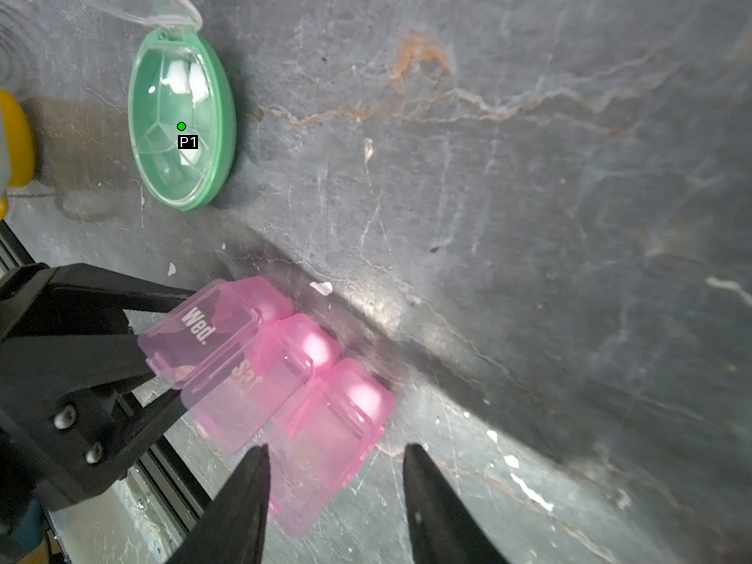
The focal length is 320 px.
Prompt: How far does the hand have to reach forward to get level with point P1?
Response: 105 mm

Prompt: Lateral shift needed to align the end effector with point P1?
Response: left 76 mm

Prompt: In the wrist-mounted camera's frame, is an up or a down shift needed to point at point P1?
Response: up

